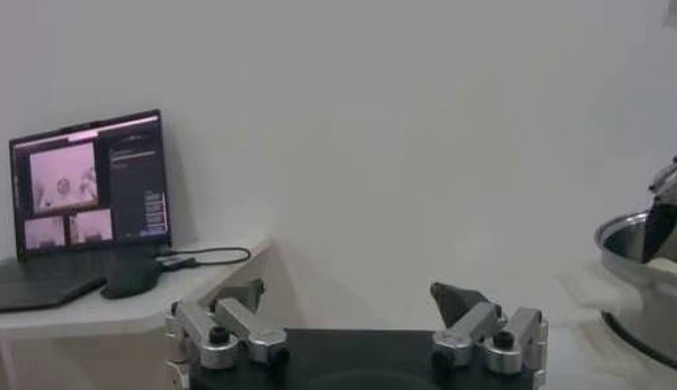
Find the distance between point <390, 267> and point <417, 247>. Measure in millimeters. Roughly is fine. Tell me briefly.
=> Looks like 58 mm.
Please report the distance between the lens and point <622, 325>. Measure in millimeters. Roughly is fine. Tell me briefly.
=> Roughly 355 mm from the viewpoint.
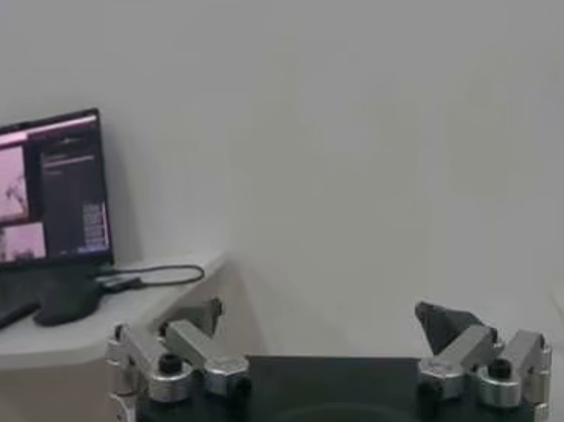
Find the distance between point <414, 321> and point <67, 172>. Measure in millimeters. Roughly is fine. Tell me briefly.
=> Looks like 595 mm.
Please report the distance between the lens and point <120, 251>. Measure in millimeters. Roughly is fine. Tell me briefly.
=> Roughly 851 mm from the viewpoint.
